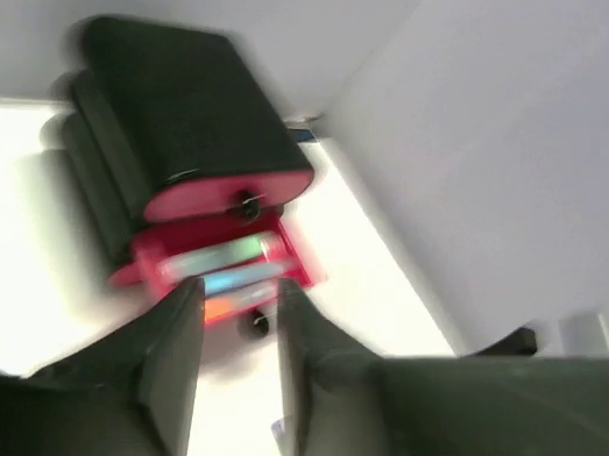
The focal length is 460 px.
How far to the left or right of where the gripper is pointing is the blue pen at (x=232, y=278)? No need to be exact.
2 cm left.
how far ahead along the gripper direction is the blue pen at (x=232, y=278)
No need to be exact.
Around 16 cm.
